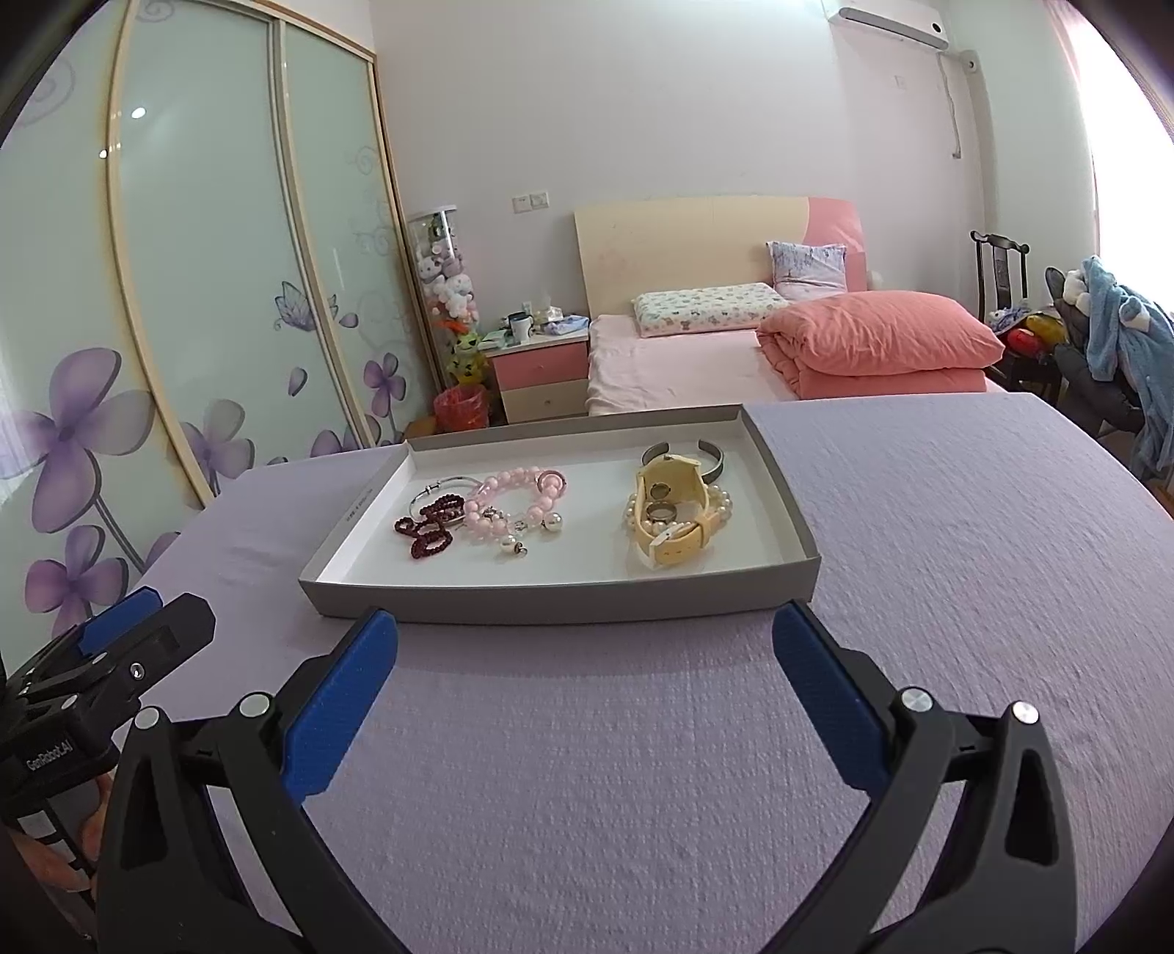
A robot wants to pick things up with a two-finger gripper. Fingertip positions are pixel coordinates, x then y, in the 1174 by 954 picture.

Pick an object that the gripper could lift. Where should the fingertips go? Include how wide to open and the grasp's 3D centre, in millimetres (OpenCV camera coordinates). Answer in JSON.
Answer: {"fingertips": [[619, 521], [747, 515]], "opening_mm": 87, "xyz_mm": [65, 28, 296]}

